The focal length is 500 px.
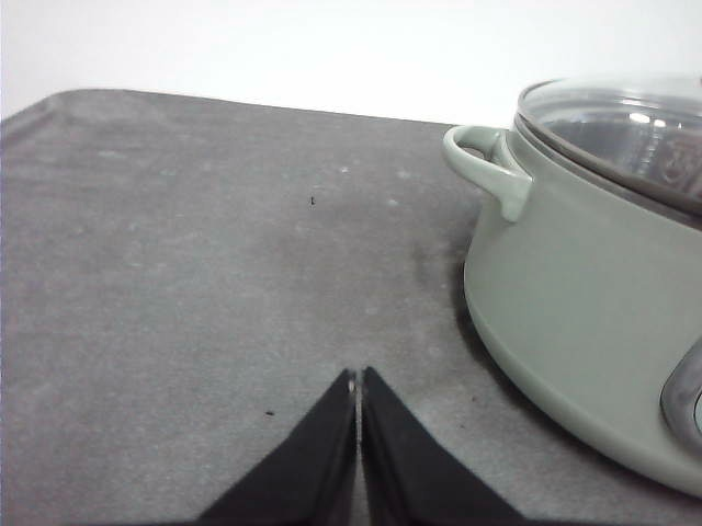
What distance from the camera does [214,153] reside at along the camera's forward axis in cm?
53.4

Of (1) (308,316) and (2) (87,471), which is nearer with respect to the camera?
(2) (87,471)

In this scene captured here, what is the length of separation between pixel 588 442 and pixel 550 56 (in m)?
0.590

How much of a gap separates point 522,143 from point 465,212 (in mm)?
233

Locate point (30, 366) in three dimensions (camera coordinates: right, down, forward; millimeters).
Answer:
(-178, 55, 265)

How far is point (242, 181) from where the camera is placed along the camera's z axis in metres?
0.485

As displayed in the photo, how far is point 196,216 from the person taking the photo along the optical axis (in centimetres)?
41.8

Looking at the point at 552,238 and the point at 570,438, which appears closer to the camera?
the point at 552,238

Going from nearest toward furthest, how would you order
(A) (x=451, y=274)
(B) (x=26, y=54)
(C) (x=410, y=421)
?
1. (C) (x=410, y=421)
2. (A) (x=451, y=274)
3. (B) (x=26, y=54)

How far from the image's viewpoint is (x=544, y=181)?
0.228 meters

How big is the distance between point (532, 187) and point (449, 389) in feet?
0.402

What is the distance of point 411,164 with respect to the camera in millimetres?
573

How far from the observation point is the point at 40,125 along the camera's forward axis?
1.793 feet

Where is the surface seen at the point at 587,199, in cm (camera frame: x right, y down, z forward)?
(9.2, -2.6, 20.8)

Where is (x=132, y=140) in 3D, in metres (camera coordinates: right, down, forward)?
(-0.251, -0.131, 0.539)

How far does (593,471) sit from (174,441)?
0.673 feet

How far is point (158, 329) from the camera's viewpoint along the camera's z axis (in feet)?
0.984

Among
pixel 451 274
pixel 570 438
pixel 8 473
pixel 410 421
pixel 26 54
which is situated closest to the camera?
pixel 410 421

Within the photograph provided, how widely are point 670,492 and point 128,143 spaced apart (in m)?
0.547

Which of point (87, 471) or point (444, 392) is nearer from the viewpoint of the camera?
point (87, 471)

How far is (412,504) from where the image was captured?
62 millimetres

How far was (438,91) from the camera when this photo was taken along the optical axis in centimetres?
70.2

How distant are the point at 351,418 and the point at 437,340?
234 mm
